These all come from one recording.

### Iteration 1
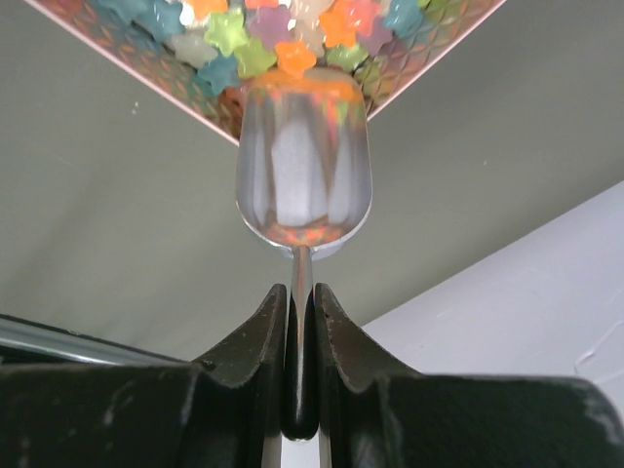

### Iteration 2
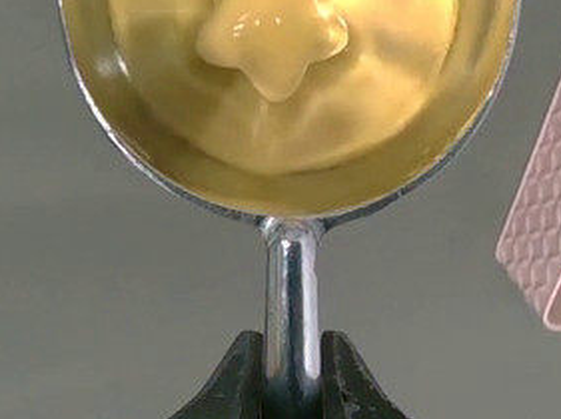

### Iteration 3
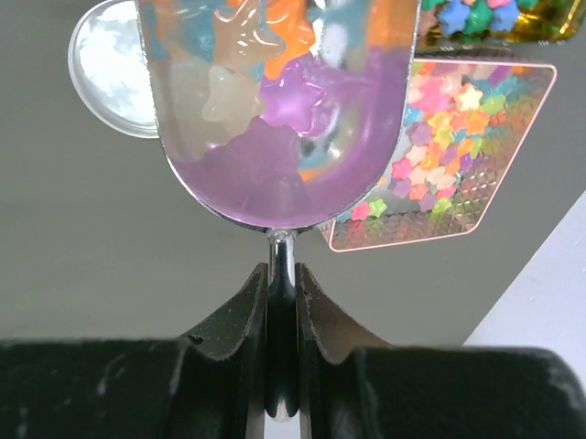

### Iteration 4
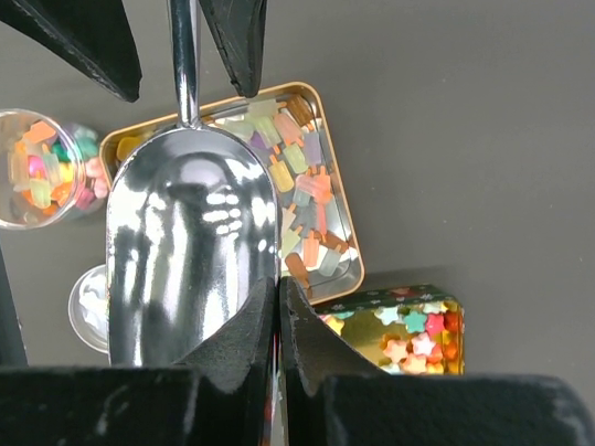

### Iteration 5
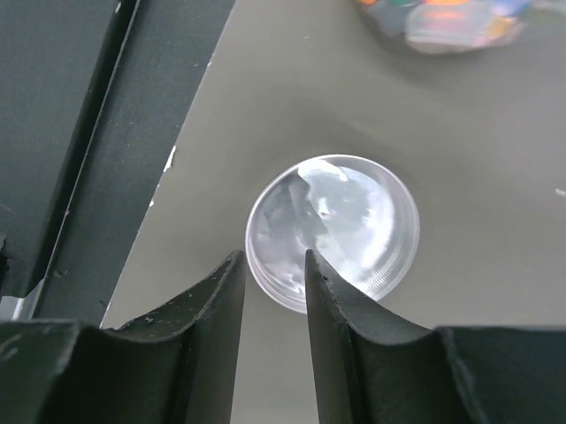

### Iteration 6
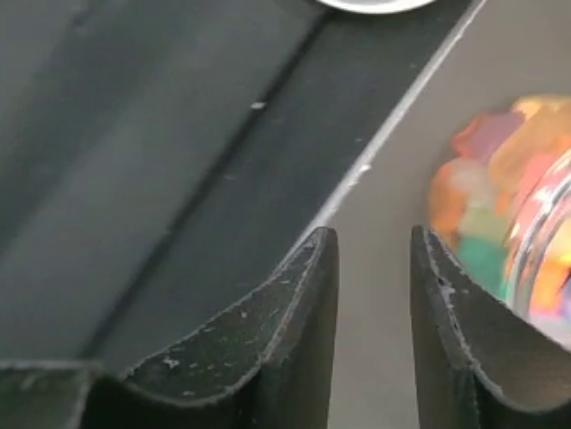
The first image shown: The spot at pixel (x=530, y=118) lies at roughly 10.8 in from the camera.
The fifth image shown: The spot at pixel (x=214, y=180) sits 6.7 in from the camera.
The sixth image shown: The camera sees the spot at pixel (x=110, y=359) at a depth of 9.9 in.
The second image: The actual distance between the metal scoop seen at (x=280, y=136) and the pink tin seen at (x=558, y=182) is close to 9.7 in.
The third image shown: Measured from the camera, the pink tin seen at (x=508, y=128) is 12.5 in away.
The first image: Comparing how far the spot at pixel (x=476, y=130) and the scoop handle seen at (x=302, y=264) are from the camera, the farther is the spot at pixel (x=476, y=130).
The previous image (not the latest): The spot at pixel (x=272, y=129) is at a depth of 6.4 in.
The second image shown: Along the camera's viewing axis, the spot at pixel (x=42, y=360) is 14.1 in out.
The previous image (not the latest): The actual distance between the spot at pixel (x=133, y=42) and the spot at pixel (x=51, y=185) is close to 3.0 in.
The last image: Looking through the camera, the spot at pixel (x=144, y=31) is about 8.4 in away.
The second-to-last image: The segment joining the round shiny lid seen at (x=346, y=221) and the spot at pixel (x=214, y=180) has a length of 2.8 in.
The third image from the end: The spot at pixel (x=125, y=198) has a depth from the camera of 5.7 in.
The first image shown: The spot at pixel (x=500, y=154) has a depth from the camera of 11.6 in.
